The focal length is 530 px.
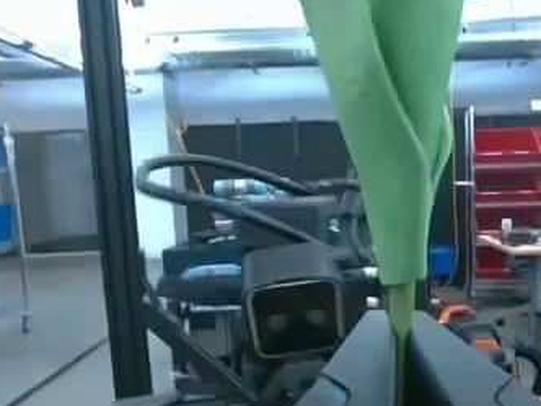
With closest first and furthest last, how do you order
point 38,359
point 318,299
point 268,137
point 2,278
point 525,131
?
point 318,299, point 38,359, point 525,131, point 268,137, point 2,278

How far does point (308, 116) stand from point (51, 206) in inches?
90.98

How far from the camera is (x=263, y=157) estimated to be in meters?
4.477

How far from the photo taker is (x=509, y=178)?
154.81 inches

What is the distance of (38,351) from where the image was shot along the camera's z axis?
3751 mm

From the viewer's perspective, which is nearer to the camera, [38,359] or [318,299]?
[318,299]

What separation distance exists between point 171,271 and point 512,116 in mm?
3144

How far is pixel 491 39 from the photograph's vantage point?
435.5 cm

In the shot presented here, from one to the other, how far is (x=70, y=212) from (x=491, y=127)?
3.597 meters

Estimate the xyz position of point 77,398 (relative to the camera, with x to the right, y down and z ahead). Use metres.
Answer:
(-1.058, 1.089, 3.027)

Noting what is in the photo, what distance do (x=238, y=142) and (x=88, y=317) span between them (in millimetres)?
1866

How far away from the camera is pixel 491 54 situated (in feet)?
14.560

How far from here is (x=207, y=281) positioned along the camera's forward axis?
258.0cm

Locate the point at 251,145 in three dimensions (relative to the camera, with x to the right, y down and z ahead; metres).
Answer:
(-0.136, -0.470, 4.520)

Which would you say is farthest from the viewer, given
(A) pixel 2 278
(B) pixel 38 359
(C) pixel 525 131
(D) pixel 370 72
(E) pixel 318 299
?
(A) pixel 2 278

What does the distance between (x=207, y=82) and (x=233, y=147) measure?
62.9 centimetres

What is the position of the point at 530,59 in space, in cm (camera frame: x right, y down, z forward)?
(224.9, -124.9, 436.5)

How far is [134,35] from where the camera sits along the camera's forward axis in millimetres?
4646

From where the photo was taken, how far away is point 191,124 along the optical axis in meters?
4.697

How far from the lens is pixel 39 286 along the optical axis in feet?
17.827

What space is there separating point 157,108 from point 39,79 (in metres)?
0.955

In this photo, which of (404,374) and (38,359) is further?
(38,359)

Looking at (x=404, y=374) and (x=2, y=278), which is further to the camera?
(x=2, y=278)
